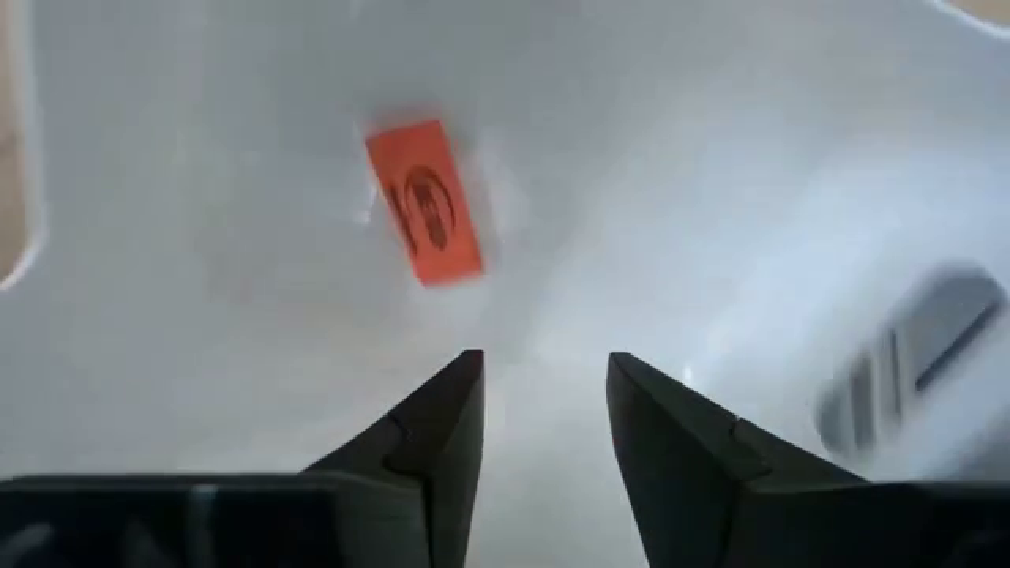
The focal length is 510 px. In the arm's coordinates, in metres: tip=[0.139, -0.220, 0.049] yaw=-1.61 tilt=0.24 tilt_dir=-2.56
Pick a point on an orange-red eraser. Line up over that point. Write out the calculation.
Orange-red eraser: at (407, 150)
Where the gripper would land: (513, 250)
Error right in the picture ≈ -0.028 m
Error up in the picture ≈ 0.034 m
Picture right, in the arm's axes = (cos(yaw), sin(yaw)) = (cos(-1.61), sin(-1.61)) = (-0.039, -0.999)
Picture up, in the arm's axes = (-sin(yaw), cos(yaw)) = (0.999, -0.039)
Move = error right × picture right + error up × picture up = -0.028 × (-0.039, -0.999) + 0.034 × (0.999, -0.039) = (0.035, 0.027) m
Goal = tip + move = (0.139, -0.220) + (0.035, 0.027) = (0.174, -0.193) m
Length of the move = √(0.035² + 0.027²) = 0.044 m
Lined up before moving (within 0.02 m)? 0.044 ≥ 0.02, so no
